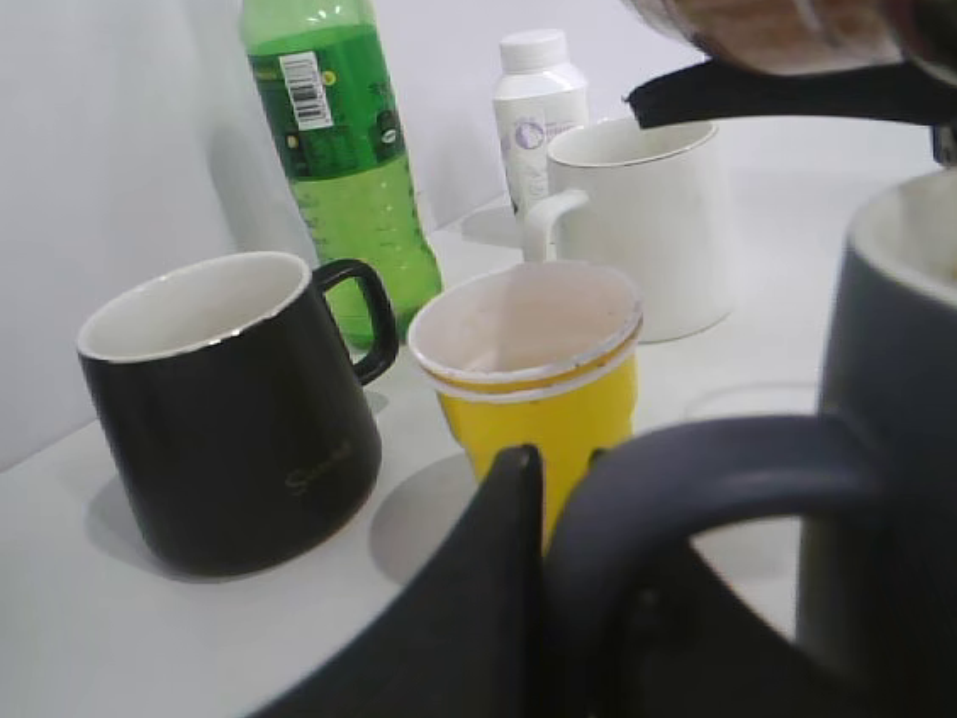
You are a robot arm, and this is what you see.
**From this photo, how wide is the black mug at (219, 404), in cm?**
Somewhere near 11.5 centimetres.

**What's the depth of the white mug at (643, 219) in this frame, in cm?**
The white mug at (643, 219) sits about 37.5 centimetres away.

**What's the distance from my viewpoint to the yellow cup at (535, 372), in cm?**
23.0 centimetres or so.

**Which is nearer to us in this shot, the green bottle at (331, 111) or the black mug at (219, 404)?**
I'd say the black mug.

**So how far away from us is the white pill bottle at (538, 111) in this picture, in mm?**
Somewhere near 497 millimetres.

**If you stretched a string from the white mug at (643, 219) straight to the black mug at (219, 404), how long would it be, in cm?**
They're about 19.4 centimetres apart.

